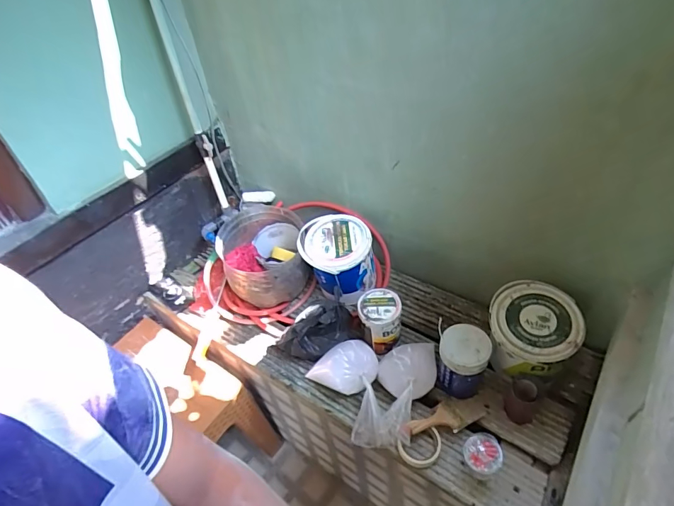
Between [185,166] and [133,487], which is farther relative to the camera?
[185,166]

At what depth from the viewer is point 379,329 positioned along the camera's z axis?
3.416ft

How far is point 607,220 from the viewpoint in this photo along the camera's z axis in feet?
2.761

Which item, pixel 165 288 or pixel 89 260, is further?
pixel 165 288

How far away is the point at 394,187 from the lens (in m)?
1.215

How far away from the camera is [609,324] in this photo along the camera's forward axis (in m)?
0.946

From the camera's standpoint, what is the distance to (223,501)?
359 mm

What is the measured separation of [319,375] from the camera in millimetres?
1070

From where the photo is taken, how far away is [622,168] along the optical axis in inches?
30.12

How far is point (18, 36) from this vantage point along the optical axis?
1.012 meters

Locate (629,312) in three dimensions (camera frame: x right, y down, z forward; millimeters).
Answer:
(590, 121, 845)

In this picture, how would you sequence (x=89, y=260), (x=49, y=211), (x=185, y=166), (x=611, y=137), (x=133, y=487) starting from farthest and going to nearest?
(x=185, y=166) > (x=89, y=260) > (x=49, y=211) > (x=611, y=137) > (x=133, y=487)

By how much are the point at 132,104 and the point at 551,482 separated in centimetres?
136.4

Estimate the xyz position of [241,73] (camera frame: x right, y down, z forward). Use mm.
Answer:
(-279, -521, 1213)

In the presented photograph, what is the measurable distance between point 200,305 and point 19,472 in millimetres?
1064

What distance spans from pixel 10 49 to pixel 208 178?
56.0 centimetres

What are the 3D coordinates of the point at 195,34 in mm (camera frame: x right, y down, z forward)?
(-394, -610, 1166)

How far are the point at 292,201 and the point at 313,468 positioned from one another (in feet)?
3.035

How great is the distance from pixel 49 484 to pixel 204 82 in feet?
3.808

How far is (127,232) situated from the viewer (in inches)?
46.48

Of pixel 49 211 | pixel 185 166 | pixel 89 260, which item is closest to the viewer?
pixel 49 211

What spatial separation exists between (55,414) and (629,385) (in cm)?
83.4

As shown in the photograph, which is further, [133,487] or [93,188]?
[93,188]
